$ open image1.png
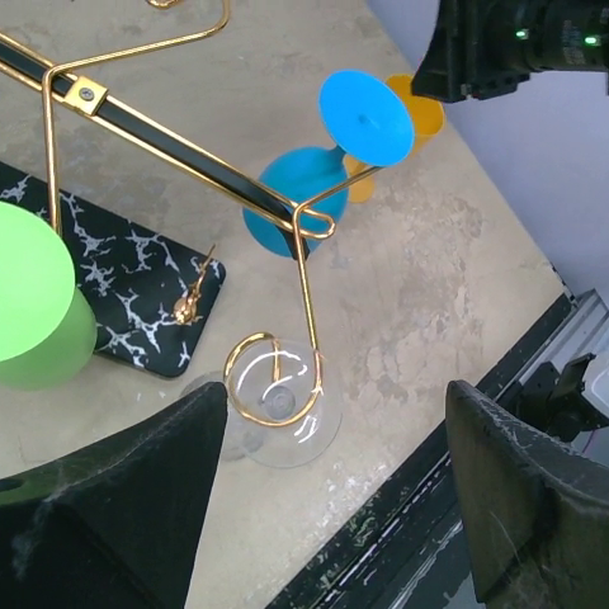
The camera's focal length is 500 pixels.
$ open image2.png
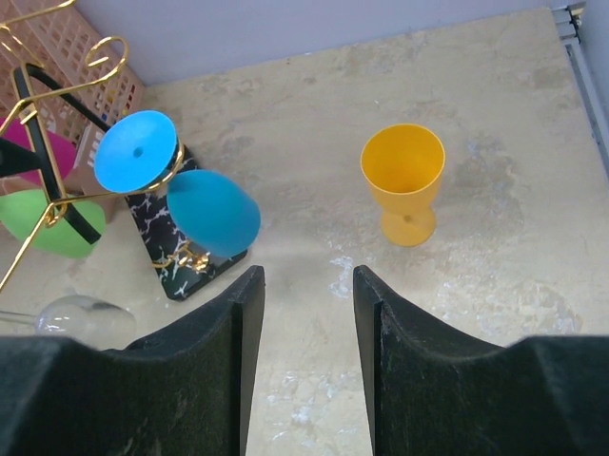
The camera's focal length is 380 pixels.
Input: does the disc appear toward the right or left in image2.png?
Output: left
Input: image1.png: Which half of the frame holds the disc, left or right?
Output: left
